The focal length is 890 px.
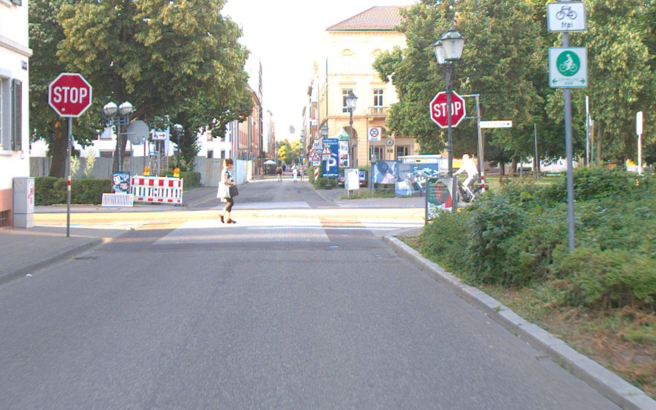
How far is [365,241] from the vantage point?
19065 mm

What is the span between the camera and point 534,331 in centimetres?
816

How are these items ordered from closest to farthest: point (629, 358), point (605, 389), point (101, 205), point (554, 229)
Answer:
point (605, 389), point (629, 358), point (554, 229), point (101, 205)

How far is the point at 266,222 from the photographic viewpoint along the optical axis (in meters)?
24.2

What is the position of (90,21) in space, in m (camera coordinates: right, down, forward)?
(-9.31, -6.85, 34.58)

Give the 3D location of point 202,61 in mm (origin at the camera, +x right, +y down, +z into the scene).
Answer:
(-5137, -5611, 36320)

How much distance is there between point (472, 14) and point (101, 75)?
19.8 m

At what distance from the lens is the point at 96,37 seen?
3507 centimetres

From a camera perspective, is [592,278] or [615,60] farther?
[615,60]

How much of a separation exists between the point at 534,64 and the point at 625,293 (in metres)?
42.6

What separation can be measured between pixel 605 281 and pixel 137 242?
13.3m

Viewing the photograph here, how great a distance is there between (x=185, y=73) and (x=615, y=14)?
19170mm

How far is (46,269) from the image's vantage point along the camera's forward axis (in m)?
14.6

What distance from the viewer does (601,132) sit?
131ft

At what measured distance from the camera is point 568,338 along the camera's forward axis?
7.73 m

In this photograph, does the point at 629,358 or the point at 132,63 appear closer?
the point at 629,358

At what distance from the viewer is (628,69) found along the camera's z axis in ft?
121

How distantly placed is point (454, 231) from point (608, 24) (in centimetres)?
2943

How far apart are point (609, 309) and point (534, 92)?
50654mm

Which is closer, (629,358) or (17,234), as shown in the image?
(629,358)

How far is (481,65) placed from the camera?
162ft

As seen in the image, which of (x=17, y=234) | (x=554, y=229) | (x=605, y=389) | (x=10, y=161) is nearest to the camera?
(x=605, y=389)

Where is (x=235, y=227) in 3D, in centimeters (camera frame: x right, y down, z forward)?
(-233, 55, 2260)
